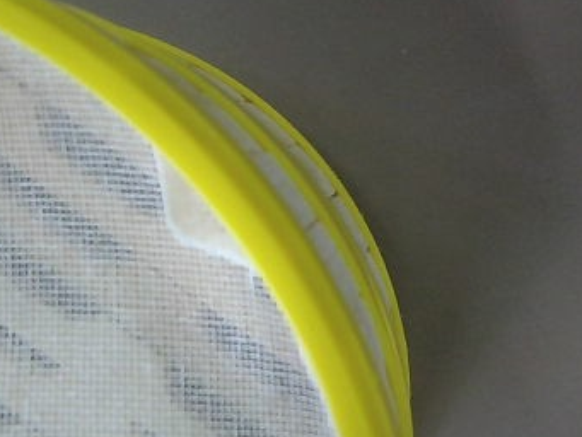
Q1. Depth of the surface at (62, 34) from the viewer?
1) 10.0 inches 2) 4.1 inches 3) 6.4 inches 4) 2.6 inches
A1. 2)

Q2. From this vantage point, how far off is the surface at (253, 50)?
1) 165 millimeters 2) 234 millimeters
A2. 2)

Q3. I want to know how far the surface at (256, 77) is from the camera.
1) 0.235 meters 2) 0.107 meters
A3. 1)

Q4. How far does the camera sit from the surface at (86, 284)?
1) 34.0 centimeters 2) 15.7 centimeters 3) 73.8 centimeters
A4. 2)

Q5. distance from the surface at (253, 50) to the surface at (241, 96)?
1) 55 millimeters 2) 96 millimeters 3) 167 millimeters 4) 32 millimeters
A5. 4)

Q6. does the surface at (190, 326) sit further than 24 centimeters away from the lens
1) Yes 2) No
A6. 2)

